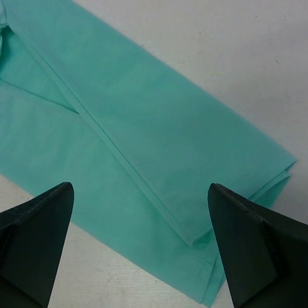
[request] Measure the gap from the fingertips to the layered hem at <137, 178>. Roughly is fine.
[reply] 14 centimeters
